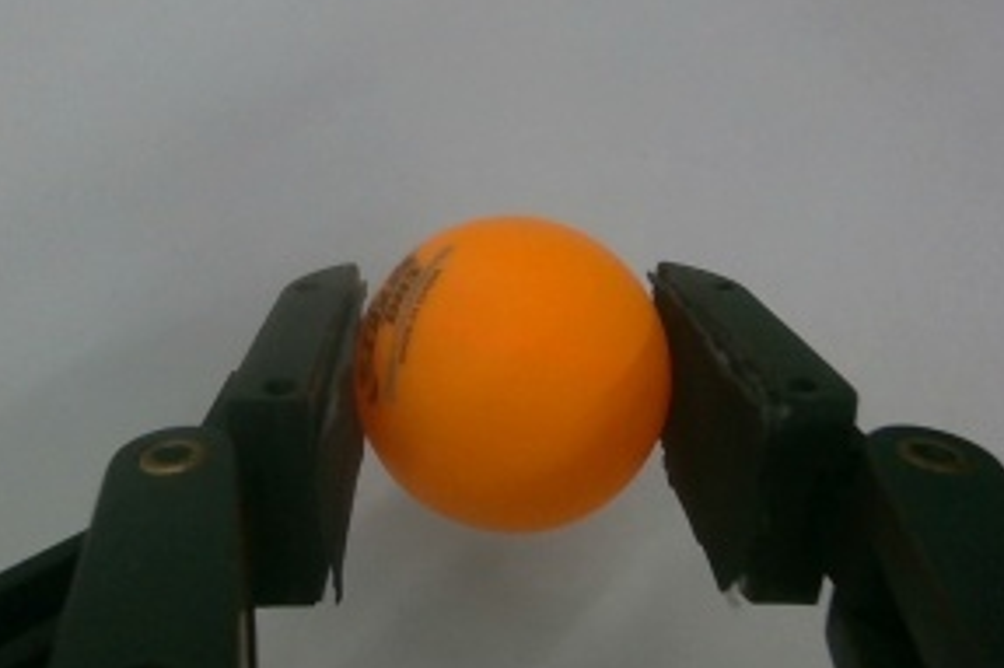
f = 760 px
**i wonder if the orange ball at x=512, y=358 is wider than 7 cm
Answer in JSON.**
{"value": false}

